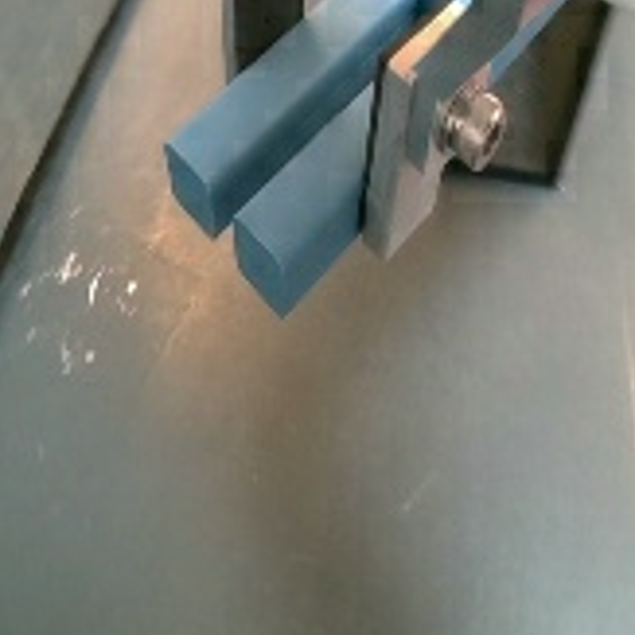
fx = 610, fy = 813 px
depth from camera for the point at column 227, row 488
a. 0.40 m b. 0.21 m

b

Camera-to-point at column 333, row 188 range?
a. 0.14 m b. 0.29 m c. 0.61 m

a

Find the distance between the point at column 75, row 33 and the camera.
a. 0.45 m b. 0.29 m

b

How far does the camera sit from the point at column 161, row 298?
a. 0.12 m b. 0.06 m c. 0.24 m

c

